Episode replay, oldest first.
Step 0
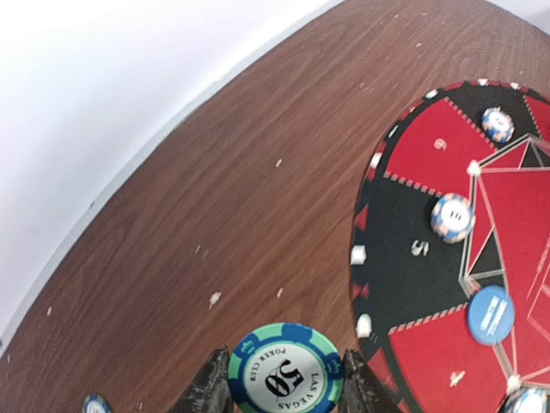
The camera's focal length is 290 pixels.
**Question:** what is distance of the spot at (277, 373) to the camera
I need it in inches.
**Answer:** Around 3.3 inches.

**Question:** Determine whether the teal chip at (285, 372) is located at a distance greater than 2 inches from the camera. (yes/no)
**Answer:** Yes

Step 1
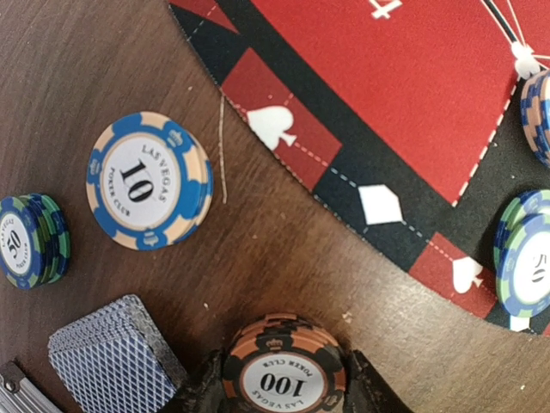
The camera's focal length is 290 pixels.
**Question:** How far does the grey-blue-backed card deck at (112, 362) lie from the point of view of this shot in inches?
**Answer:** 3.4 inches or so.

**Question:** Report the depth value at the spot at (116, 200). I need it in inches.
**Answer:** Close to 3.0 inches.

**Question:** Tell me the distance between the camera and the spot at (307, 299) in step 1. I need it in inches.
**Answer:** It's about 3.7 inches away.

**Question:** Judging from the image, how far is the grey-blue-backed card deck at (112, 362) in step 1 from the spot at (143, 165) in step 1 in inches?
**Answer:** I'd say 2.9 inches.

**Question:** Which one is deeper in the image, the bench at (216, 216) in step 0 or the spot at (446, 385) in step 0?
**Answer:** The more distant is the bench at (216, 216) in step 0.

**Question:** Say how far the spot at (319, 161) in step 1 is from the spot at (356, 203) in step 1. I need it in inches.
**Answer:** ~0.7 inches

